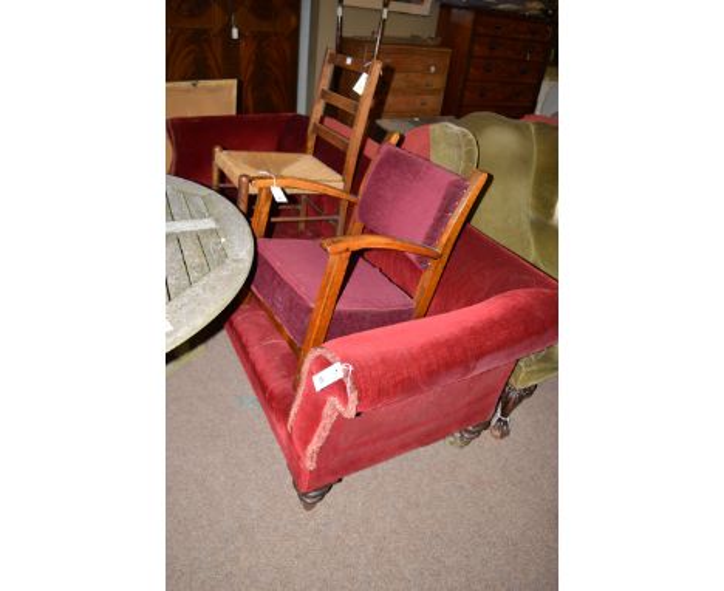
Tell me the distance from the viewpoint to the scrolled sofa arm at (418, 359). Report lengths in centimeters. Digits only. 141.4
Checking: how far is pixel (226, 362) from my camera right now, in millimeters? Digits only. 2426
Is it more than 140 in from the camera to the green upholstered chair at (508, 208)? No.
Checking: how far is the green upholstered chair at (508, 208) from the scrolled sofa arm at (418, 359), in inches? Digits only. 33.4
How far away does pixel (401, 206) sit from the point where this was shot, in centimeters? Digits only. 199.6
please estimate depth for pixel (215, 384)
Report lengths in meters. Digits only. 2.300
